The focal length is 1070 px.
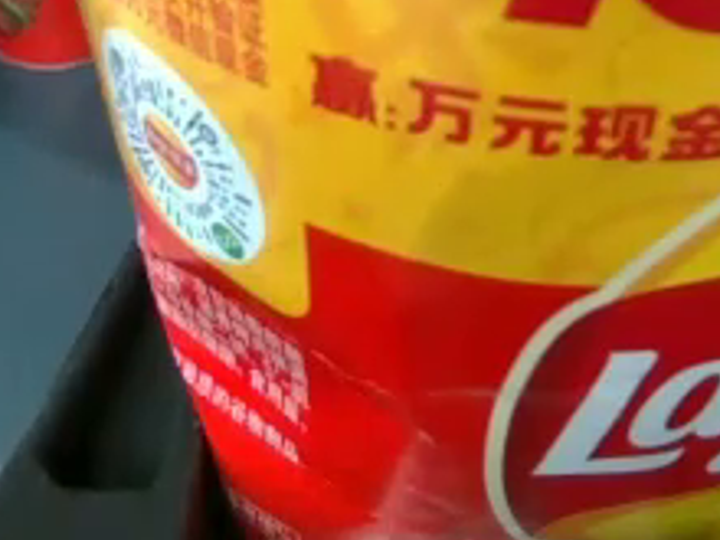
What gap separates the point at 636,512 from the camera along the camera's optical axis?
76mm

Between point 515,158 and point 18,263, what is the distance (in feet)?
1.271

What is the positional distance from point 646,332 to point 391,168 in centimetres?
1.9

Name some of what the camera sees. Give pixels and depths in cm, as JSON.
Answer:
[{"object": "can", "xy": [616, 103], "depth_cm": 4.9}]

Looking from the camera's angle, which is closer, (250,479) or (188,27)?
(188,27)

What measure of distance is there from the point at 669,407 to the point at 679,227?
0.053ft

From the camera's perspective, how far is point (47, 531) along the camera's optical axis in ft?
0.261

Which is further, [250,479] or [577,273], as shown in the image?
[250,479]

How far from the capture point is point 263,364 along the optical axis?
0.231ft

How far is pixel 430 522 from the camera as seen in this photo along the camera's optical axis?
0.076 m

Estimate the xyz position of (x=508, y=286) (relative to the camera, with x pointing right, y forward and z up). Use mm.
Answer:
(8, 58, -1)

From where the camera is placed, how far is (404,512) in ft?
0.249

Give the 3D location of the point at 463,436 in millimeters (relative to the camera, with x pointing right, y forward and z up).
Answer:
(7, 68, -11)

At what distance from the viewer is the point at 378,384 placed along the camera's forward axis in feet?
0.217

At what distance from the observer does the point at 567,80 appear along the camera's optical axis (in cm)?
4.9

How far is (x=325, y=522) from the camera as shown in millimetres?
80
